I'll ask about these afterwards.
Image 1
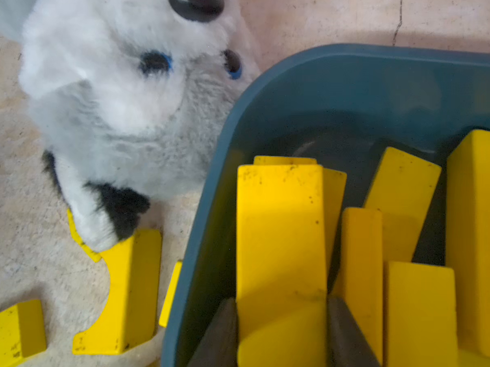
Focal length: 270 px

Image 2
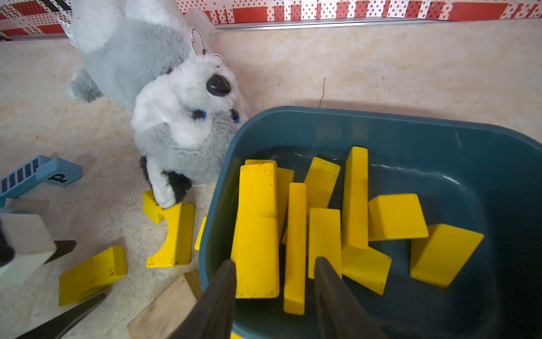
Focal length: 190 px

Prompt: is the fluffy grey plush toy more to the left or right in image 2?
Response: Left

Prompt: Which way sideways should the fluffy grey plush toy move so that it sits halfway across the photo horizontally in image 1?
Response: Right

